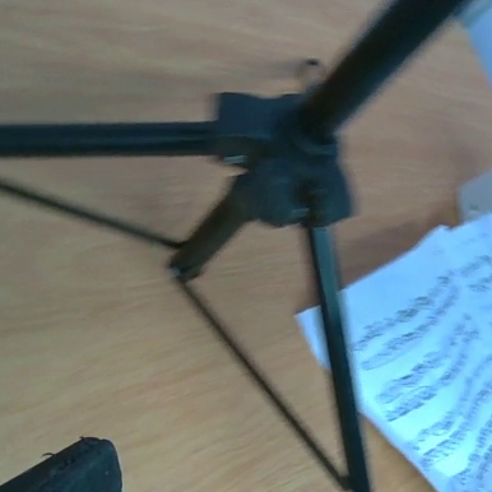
**From this camera angle, which side of the sheet music at (459, 383) should you search to find the black stand leg at (325, 272): right or left?
A: left
B: right**
A

**If the image is split into two equal columns numbered 0 and 1 from the left, which holds the sheet music at (459, 383), column 1 or column 0?
A: column 1
B: column 0**
A

**Would turning the camera left swing it toward or away from the black stand leg at (325, 272)?
A: toward
B: away from**
B

